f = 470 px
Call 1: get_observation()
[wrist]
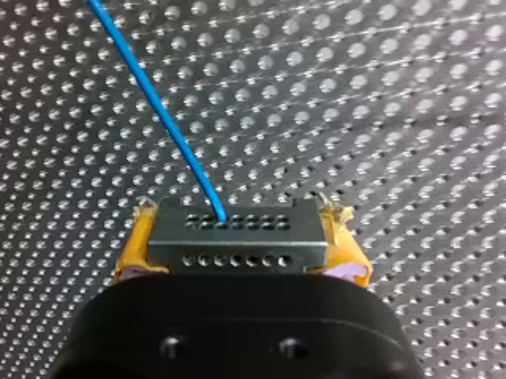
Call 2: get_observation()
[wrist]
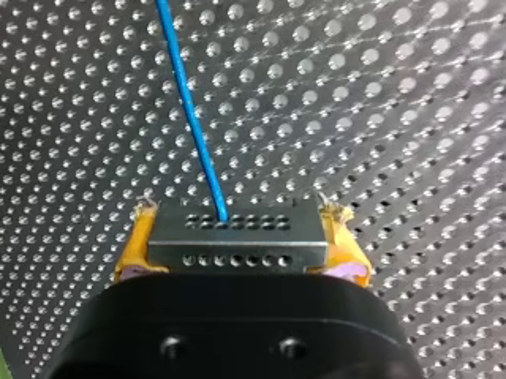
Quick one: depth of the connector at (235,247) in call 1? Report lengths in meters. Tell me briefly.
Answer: It's roughly 0.120 metres from the lens.
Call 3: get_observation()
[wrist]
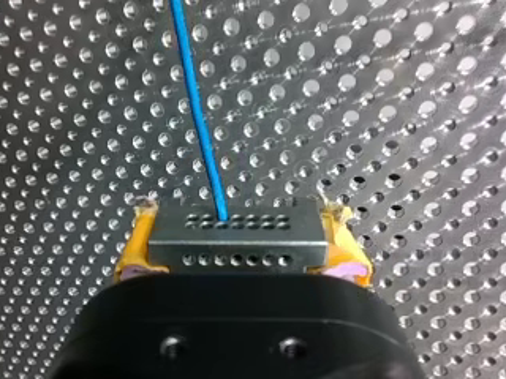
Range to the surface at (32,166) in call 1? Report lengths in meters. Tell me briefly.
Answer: About 0.407 metres.
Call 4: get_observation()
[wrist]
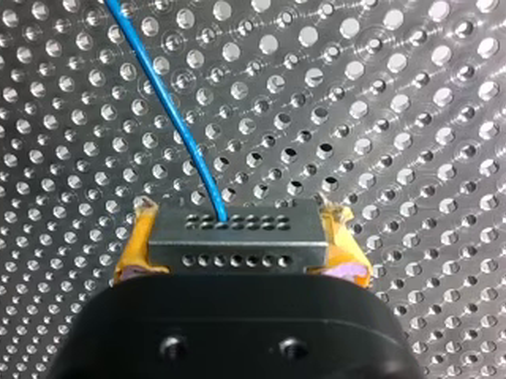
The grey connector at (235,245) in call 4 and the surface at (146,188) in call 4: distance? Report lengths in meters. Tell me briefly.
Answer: 0.185 metres or so.
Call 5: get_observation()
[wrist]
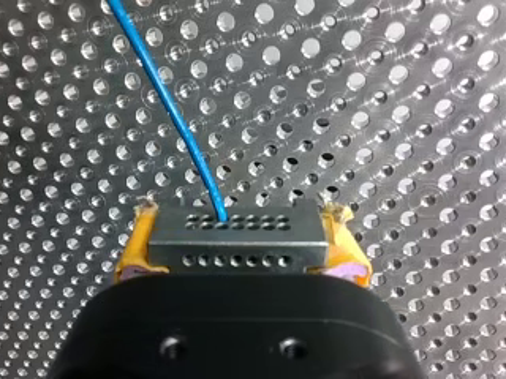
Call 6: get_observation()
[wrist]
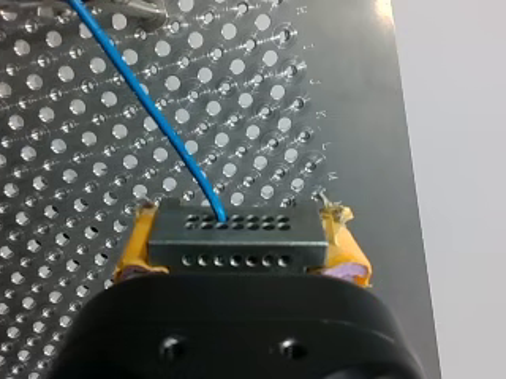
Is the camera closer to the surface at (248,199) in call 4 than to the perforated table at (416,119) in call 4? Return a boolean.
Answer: False
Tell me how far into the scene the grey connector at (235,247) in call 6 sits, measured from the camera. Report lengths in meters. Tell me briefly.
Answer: About 0.121 metres from the camera.
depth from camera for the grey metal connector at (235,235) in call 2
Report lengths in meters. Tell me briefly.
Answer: It's roughly 0.122 metres from the lens.
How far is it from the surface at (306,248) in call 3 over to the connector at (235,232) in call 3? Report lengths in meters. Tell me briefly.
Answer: 0.019 metres or so.
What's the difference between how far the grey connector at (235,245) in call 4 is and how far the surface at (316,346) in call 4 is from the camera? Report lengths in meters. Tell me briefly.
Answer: About 0.044 metres.
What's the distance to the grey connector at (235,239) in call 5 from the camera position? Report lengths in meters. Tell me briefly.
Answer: It's about 0.122 metres away.
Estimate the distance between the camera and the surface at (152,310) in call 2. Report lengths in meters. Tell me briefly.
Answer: Approximately 0.081 metres.
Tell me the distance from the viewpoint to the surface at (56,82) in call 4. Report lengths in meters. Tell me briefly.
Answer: I'd say 0.270 metres.
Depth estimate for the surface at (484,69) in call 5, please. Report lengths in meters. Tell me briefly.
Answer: The depth is 0.226 metres.
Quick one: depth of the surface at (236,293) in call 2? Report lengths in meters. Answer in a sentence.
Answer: The camera is 0.086 metres from the surface at (236,293) in call 2.
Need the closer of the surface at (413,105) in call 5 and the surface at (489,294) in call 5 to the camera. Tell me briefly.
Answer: The surface at (413,105) in call 5, I think.
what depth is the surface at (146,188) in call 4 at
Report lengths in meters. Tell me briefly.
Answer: That's 0.292 metres.
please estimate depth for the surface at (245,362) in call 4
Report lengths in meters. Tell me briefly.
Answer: It's about 0.072 metres away.
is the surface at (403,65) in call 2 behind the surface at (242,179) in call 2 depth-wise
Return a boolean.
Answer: False
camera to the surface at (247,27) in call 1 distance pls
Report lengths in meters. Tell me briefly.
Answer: I'd estimate 0.316 metres.
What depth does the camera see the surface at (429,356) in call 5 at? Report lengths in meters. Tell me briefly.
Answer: About 0.306 metres from the camera.
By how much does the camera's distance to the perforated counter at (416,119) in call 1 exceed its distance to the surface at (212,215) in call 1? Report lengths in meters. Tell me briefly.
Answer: Around 0.183 metres deeper.
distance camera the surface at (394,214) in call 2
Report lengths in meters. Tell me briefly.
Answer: I'd estimate 0.325 metres.
